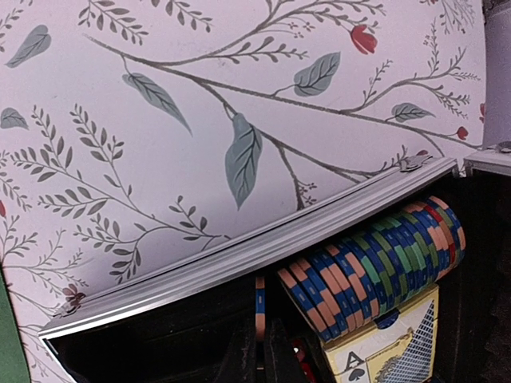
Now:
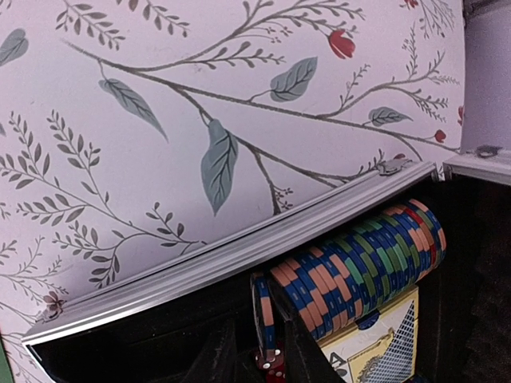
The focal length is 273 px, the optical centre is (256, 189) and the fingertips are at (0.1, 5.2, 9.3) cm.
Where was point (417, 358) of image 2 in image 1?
[436, 359]
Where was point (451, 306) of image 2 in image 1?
[471, 306]
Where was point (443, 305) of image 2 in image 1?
[463, 305]
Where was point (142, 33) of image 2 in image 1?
[165, 29]
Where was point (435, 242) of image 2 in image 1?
[454, 241]
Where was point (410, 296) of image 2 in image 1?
[431, 295]
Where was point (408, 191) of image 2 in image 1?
[428, 188]
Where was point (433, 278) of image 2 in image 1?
[454, 277]
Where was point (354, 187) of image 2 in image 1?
[374, 184]
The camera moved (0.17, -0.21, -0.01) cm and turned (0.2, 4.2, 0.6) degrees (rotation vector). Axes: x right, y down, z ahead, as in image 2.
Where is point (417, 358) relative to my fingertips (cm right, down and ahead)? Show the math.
Match in image 1: (436, 359)
Lens distortion: too large to triangulate
Depth by eye ≈ 13.2 cm
Right of the camera ≈ 10.5 cm
Down from the camera ≈ 11.0 cm
From the fingertips = (right, down, depth) − fingertips = (10.5, 11.0, 13.2) − (0.1, 5.2, 9.3) = (10.4, 5.8, 3.9) cm
Would closing now pinch that exact spot? no
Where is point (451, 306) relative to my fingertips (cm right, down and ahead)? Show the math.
Match in image 1: (471, 306)
Lens distortion: too large to triangulate
Depth by eye ≈ 11.3 cm
Right of the camera ≈ 10.7 cm
Down from the camera ≈ 6.4 cm
From the fingertips = (right, down, depth) − fingertips = (10.7, 6.4, 11.3) − (0.1, 5.2, 9.3) = (10.6, 1.2, 2.0) cm
Would closing now pinch that exact spot? no
